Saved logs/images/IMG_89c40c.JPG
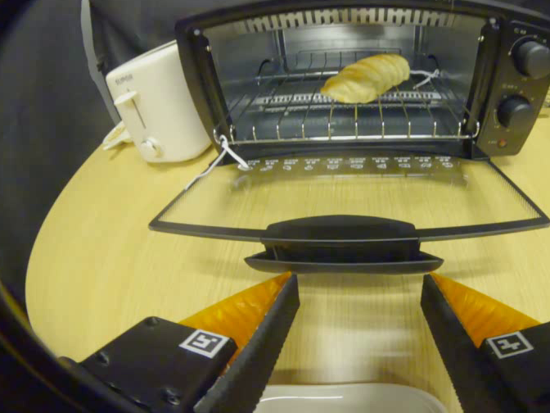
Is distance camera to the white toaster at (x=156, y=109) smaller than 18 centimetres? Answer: no
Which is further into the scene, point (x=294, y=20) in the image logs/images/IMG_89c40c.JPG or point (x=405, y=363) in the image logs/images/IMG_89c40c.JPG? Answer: point (x=294, y=20) in the image logs/images/IMG_89c40c.JPG
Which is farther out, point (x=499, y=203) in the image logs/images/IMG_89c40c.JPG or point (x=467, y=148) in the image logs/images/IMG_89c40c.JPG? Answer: point (x=467, y=148) in the image logs/images/IMG_89c40c.JPG
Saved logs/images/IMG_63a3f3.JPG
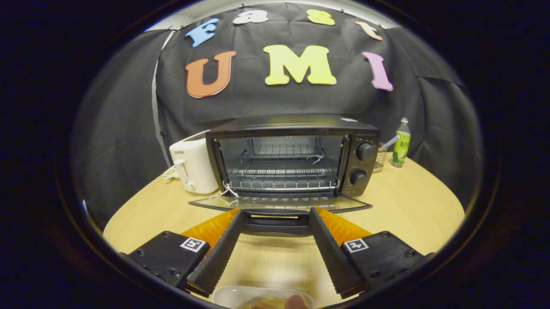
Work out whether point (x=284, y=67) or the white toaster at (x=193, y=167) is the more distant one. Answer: point (x=284, y=67)
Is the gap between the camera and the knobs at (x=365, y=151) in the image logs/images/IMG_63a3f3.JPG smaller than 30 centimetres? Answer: yes
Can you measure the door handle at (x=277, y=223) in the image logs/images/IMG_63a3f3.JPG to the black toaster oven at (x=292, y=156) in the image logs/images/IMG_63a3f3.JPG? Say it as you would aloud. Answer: thirty-one centimetres
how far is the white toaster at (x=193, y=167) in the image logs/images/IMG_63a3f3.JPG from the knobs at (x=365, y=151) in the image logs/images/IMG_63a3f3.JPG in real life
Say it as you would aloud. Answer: thirty-six centimetres
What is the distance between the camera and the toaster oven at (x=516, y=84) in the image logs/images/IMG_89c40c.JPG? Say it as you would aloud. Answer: twelve centimetres
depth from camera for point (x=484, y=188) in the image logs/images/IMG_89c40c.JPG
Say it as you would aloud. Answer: nineteen centimetres
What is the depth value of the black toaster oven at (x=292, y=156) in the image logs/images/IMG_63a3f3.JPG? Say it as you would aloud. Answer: forty-three centimetres
